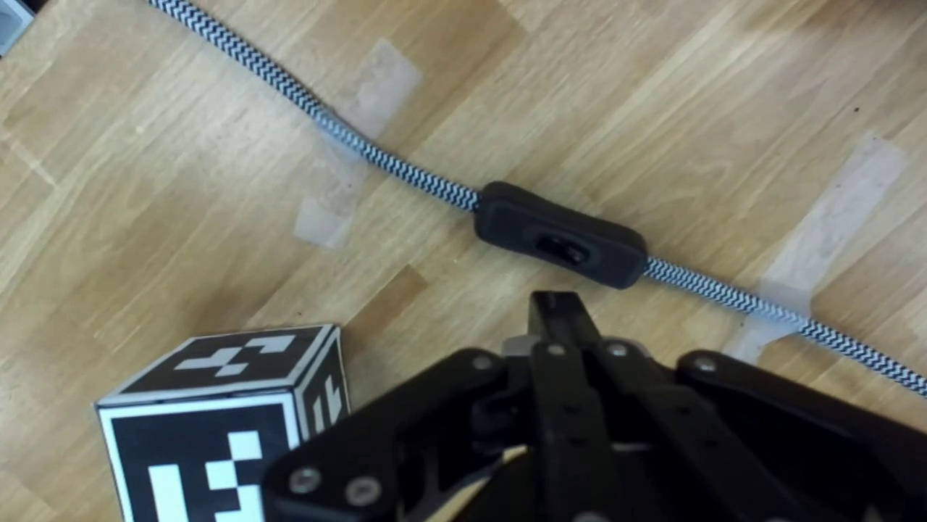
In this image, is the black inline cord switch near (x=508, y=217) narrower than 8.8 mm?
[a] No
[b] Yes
a
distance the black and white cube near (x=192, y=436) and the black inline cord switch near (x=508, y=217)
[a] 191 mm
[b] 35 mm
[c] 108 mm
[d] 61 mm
c
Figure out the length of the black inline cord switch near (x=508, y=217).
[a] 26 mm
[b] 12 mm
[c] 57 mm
c
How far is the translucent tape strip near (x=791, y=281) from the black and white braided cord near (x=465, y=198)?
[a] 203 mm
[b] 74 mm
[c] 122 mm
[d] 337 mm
c
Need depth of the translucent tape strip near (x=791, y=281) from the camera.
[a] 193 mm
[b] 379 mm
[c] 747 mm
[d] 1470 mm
a
